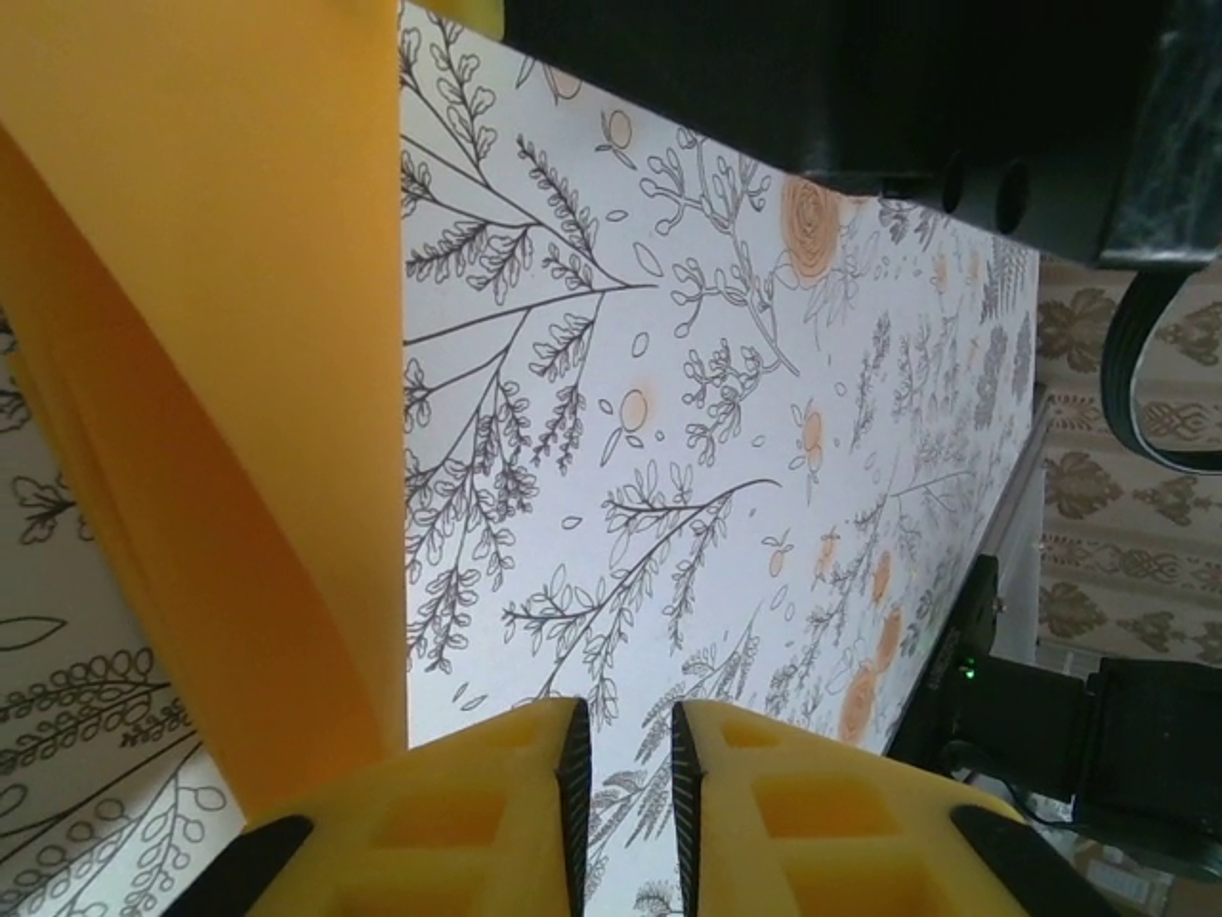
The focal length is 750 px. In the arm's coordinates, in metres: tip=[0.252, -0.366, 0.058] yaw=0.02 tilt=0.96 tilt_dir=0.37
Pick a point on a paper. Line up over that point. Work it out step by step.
Paper: at (191, 344)
Where the gripper would land: (419, 650)
Error right in the image ≈ -0.031 m
Error up in the image ≈ 0.049 m
Image right, in the arm's axes = (cos(yaw), sin(yaw)) = (cos(0.02), sin(0.02)) = (1.000, 0.020)
Image up, in the arm's axes = (-sin(yaw), cos(yaw)) = (-0.020, 1.000)
Move = error right * image right + error up * image up = -0.031 * (1.000, 0.020) + 0.049 * (-0.020, 1.000) = (-0.032, 0.048) m
New position = tip + move = (0.252, -0.366) + (-0.032, 0.048) = (0.220, -0.318) m
Distance to move = sqrt((-0.032)^2 + 0.048^2) = 0.058 m
Lined up before the move (within 0.02 m)? 0.058 >= 0.02, so no
